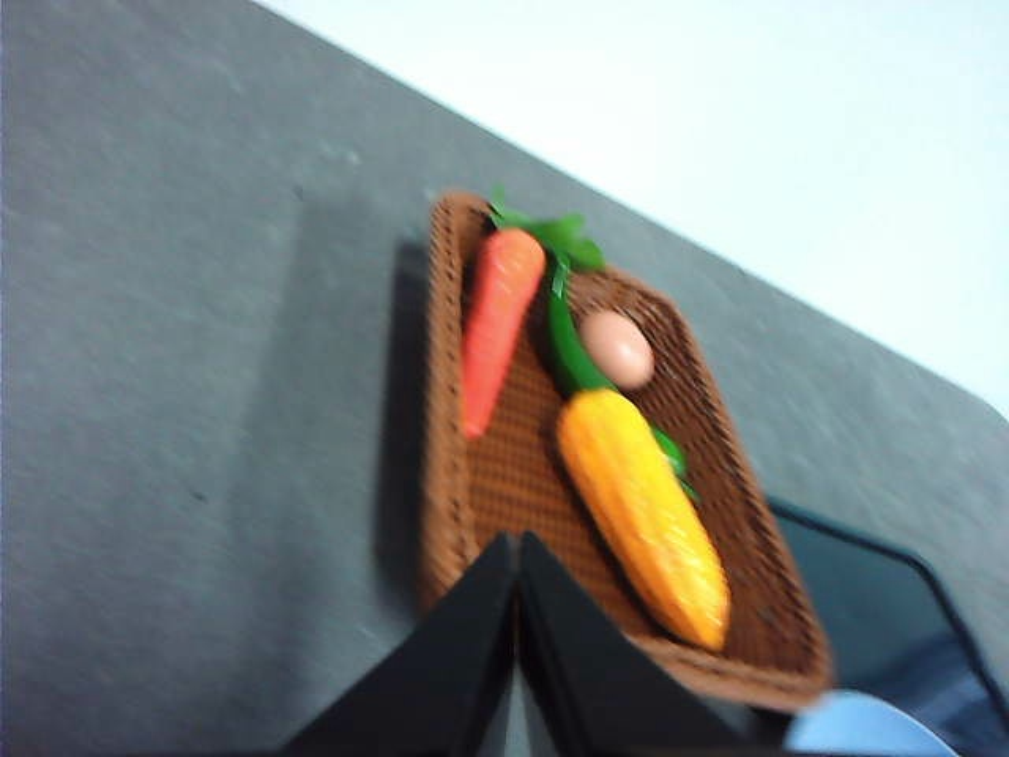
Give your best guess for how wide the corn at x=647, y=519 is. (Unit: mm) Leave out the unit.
44
